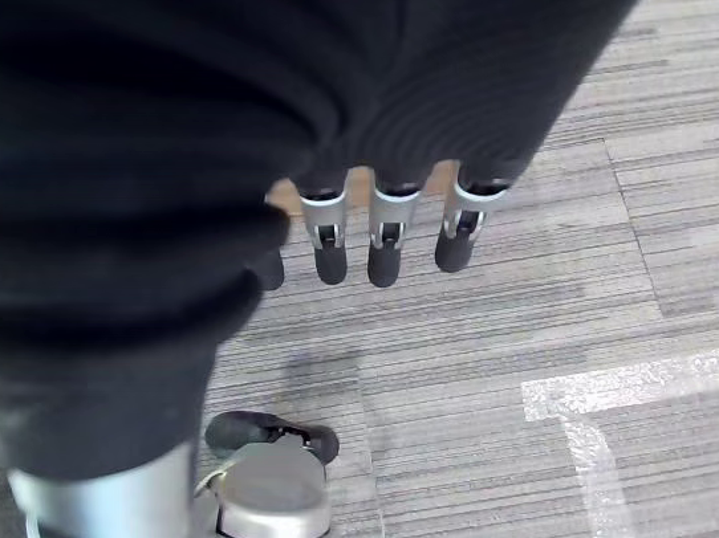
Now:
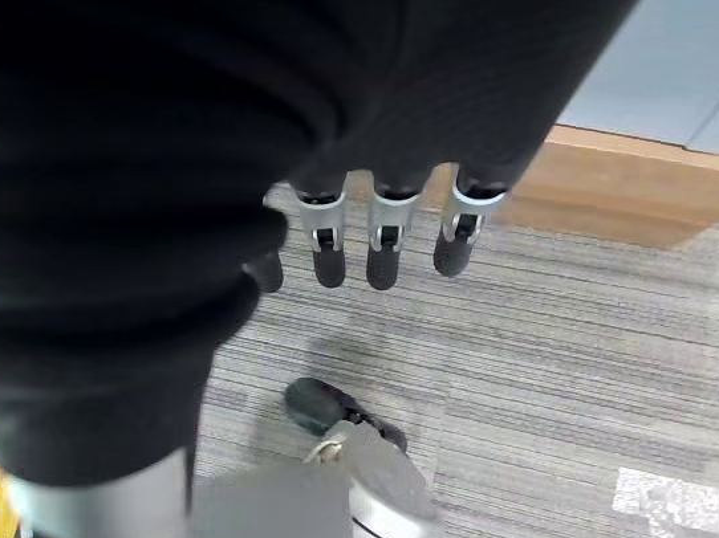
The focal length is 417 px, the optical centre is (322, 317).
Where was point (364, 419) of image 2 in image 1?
[286, 431]
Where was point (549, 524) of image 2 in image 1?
[481, 455]
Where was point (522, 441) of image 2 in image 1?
[434, 393]
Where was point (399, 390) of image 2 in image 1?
[315, 390]
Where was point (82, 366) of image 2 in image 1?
on the gripper
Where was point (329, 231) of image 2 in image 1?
on the gripper
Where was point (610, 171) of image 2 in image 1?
hidden
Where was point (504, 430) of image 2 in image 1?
[416, 389]
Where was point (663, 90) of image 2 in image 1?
hidden
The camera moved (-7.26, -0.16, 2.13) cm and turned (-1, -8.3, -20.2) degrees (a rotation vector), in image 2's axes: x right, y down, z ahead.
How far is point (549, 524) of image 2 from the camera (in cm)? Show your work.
Match in image 1: (481, 455)
Lens distortion: small
Corrected for the turn = (481, 455) rotated by (1, 8.3, 20.2) degrees = (491, 515)
Shift in x = 491 - 549 = -58 px
Pixels from centre = 491 - 322 = 169 px
Depth = (focal length × move right - pixels from centre × move ahead) / shift = (417 × (-7.26) - 169 × 2.13) / (-58) = (-3027.42 - 359.97) / (-58) = -3387.39 / (-58) = 58.4 cm
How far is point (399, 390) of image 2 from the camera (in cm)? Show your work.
Match in image 1: (315, 390)
Lens distortion: small
Corrected for the turn = (315, 390) rotated by (1, 8.3, 20.2) degrees = (351, 387)
Shift in x = 351 - 399 = -48 px
Pixels from centre = 351 - 322 = 29 px
Depth = (focal length × move right - pixels from centre × move ahead) / shift = (417 × (-7.26) - 29 × 2.13) / (-48) = (-3027.42 - 61.77) / (-48) = -3089.19 / (-48) = 64.4 cm
